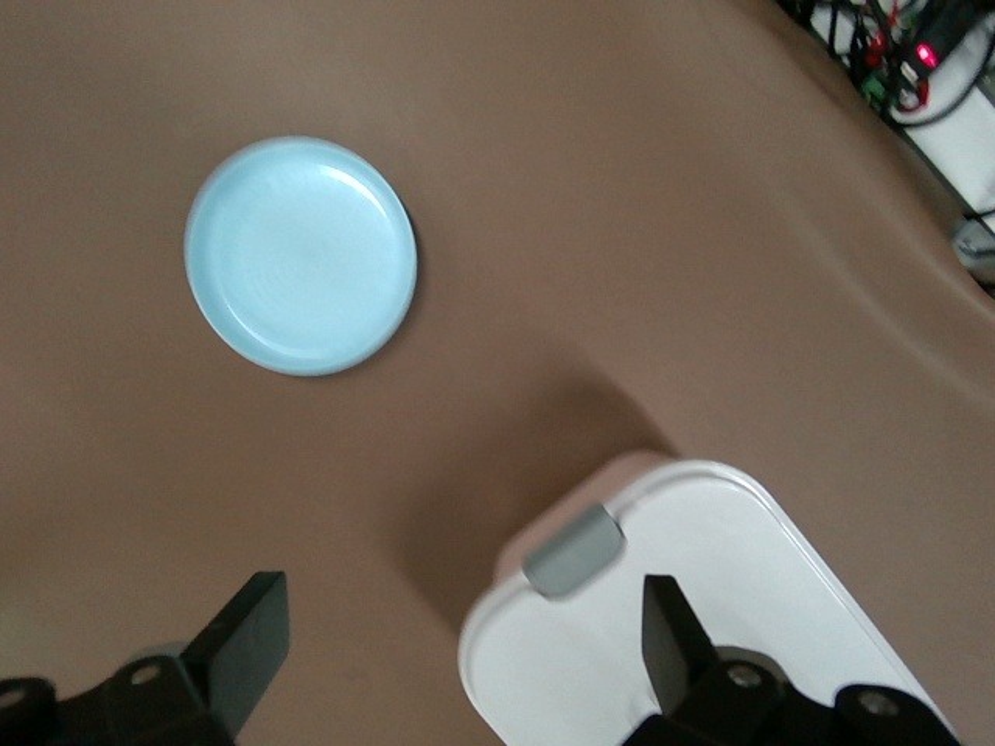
is the blue plate at 300,255 left of the jaws
Reply YES or NO.
Answer:
YES
How much more must the gripper move forward for its fingers to be level with the blue plate at 300,255 in inches?
Answer:
roughly 13.6 inches
